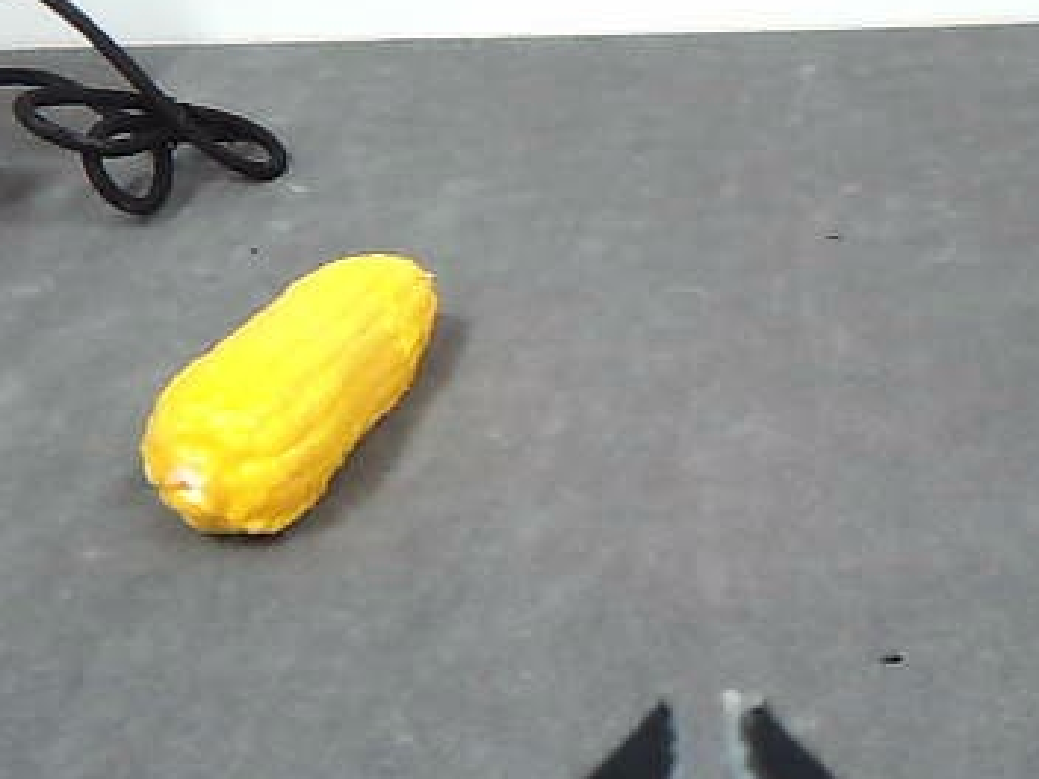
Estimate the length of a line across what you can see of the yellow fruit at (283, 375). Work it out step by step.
True span ≈ 4.4 cm
Opposite edges: (240, 332), (353, 444)
Apparent span = √((353 - 240)² + (444 - 332)²) = 159 px
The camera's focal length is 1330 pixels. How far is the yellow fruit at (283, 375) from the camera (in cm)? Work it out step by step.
Distance from the camera = focal length · true span / apparent span = 1330 · 4.4 / 159 = 36.8 cm
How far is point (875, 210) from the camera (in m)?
0.531
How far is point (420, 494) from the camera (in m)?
0.372
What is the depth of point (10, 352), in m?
0.444
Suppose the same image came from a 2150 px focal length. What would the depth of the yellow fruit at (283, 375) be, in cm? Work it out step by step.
Distance from the camera = focal length · true span / apparent span = 2150 · 4.4 / 159 = 59.5 cm
